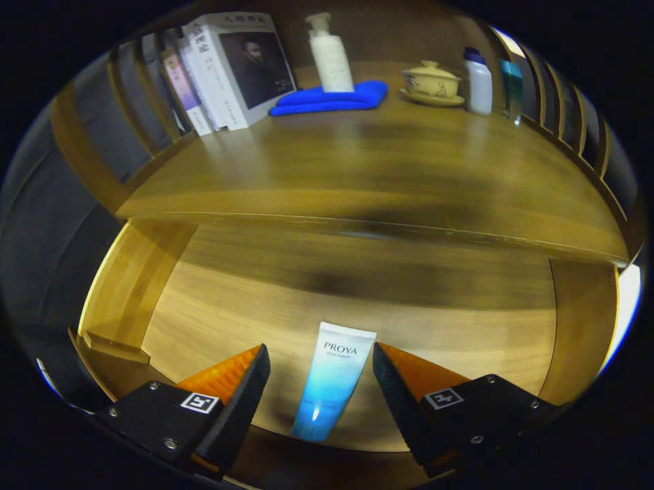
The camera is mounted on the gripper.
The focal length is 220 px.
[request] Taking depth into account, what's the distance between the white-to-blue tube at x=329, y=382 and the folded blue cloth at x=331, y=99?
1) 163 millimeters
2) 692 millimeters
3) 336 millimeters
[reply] 3
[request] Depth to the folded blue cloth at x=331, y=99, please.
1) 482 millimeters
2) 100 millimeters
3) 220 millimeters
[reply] 3
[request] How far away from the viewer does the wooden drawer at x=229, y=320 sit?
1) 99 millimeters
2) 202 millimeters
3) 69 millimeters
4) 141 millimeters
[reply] 2
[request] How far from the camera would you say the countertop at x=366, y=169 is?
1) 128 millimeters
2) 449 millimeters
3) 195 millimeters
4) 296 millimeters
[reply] 1
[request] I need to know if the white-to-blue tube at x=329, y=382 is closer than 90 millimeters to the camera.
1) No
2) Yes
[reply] 1
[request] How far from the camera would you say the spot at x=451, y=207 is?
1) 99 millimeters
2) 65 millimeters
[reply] 1
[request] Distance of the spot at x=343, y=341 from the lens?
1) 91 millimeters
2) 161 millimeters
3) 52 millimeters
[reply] 2
